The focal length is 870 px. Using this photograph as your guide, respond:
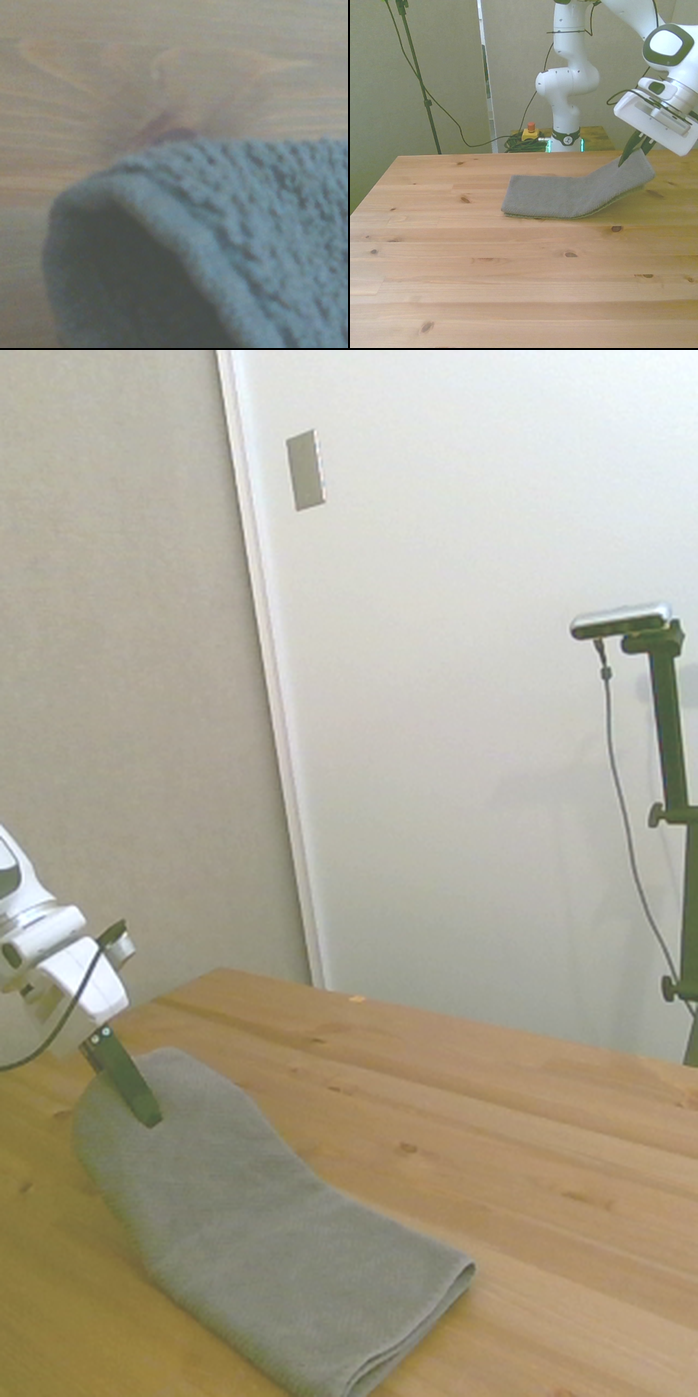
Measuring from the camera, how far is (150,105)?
0.26m

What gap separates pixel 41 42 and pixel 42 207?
0.05m

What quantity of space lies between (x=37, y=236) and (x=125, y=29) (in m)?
0.07

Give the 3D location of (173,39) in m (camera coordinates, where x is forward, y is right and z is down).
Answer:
(0.269, 0.000, -0.040)

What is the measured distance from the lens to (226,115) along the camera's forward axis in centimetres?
27.1

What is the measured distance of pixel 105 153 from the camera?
24.7 cm

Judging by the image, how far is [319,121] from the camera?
0.945 feet

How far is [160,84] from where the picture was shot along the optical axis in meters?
0.26

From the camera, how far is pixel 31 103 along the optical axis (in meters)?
0.24

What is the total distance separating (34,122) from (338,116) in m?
0.11

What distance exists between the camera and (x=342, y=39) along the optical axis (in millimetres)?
304

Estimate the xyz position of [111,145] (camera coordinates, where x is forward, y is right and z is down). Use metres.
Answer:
(0.248, -0.018, -0.008)

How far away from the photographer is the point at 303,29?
0.30m

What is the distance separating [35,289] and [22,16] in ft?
0.25

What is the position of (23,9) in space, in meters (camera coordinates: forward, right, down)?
(0.247, -0.041, -0.045)

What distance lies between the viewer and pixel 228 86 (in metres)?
0.27
